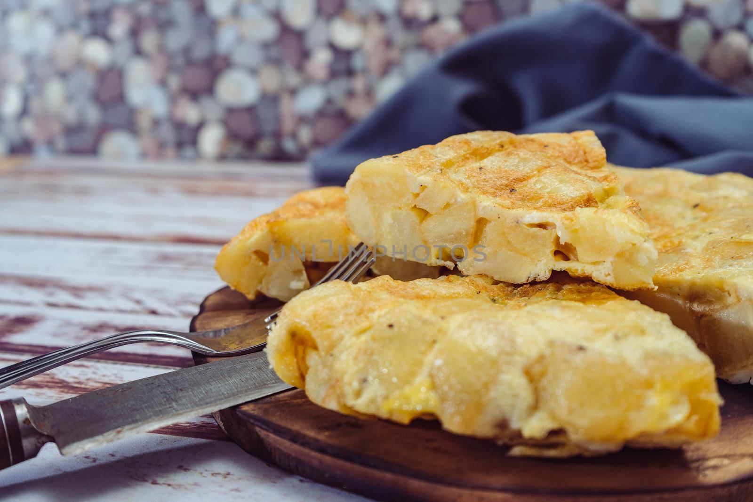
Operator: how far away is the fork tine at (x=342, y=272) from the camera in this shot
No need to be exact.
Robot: ~35 cm
